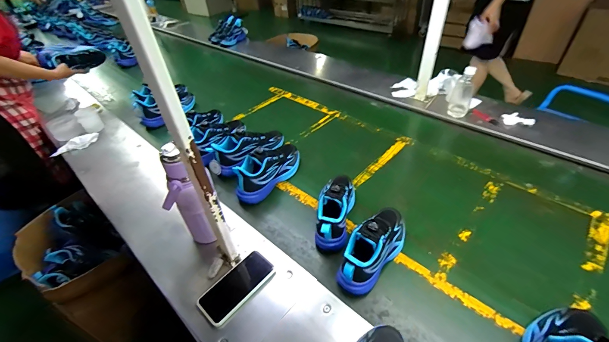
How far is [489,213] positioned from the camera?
729 mm

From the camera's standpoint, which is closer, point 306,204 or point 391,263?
point 391,263

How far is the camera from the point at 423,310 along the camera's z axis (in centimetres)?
57.2

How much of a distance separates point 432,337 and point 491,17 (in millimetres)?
1743

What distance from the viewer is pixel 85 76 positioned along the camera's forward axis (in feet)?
5.11

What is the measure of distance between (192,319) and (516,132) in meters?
1.09

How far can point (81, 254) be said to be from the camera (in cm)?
95.7

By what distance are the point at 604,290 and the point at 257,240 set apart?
72.3 cm

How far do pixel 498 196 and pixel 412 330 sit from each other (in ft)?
1.47

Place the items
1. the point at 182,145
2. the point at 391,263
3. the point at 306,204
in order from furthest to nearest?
the point at 306,204
the point at 391,263
the point at 182,145

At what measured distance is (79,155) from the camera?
103.7 cm

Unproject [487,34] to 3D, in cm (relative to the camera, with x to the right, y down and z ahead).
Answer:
(103.5, -77.4, 163.6)

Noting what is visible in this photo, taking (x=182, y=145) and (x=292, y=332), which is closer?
(x=182, y=145)

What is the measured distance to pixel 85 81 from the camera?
5.196 feet

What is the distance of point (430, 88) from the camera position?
45.80 inches

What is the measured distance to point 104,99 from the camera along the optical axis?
1.39m

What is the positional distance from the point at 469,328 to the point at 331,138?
67.3 cm

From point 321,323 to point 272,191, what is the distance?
39.8 centimetres

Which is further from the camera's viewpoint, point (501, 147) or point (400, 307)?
point (501, 147)

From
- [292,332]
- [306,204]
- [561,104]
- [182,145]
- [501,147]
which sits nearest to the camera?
[182,145]

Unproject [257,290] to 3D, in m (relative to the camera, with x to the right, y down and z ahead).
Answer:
(-0.098, 0.252, 0.607)

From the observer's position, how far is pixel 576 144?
90.6 centimetres

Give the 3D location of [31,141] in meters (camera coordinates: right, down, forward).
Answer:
(-1.044, -0.111, 1.102)
